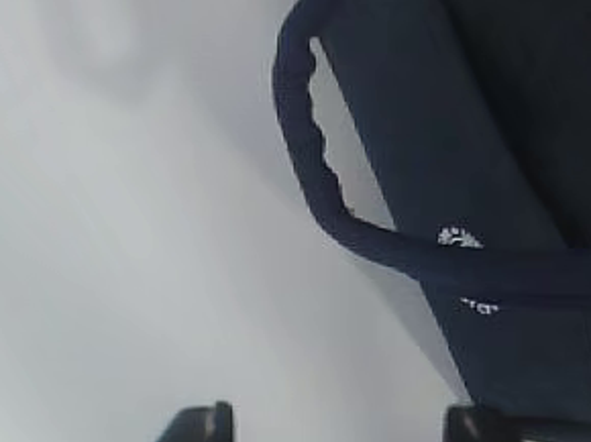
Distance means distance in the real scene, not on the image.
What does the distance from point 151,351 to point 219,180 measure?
73 mm

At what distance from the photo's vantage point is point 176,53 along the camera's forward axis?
40.7 cm

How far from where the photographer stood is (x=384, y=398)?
0.404m

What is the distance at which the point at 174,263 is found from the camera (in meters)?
0.397

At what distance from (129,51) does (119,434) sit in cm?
15.1

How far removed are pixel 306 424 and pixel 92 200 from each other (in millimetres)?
122

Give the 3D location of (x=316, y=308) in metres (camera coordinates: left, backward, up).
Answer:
(-0.009, -0.404, -0.035)

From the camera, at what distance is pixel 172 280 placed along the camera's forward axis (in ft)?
1.298

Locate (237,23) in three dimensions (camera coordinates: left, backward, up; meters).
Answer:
(0.024, -0.411, 0.081)

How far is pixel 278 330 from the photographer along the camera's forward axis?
1.312 ft

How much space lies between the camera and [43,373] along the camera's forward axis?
38.3 cm

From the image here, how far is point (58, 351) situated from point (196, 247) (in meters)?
0.066

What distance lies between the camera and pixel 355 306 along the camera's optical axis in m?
0.407

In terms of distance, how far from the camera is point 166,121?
40.3 centimetres

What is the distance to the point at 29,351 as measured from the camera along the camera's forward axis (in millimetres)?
383

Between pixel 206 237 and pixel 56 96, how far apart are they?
0.081 metres

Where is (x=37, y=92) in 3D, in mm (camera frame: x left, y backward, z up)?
(101, -396, 50)

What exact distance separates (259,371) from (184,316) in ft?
0.121
